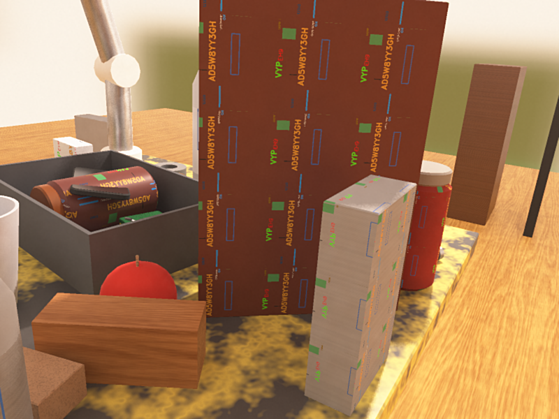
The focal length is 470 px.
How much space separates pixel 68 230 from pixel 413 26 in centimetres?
38.0

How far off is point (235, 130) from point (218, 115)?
20mm

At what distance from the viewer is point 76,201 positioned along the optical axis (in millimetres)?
574

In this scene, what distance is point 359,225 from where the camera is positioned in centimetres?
30.2

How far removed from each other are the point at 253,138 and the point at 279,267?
0.424 feet

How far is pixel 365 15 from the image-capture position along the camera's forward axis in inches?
15.11

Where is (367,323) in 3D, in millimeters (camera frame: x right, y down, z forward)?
(63, 81, 331)

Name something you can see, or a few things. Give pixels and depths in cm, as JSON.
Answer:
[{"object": "jar", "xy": [100, 207], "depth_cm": 59.6}, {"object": "box", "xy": [357, 288], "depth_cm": 31.5}, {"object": "block", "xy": [126, 338], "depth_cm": 35.0}]

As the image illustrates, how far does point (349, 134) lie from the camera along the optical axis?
0.417 m

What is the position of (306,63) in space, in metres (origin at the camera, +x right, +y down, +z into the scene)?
(0.022, -0.122, 0.390)

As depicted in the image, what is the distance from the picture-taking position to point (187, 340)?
13.79 inches

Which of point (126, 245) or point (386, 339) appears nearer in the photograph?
point (386, 339)

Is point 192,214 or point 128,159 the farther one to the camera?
point 128,159

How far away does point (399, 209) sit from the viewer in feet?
1.101

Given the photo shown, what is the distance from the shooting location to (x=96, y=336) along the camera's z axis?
0.350 m

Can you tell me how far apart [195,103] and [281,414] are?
540mm

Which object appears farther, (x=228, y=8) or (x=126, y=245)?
(x=126, y=245)

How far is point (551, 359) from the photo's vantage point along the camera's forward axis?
5.455 feet
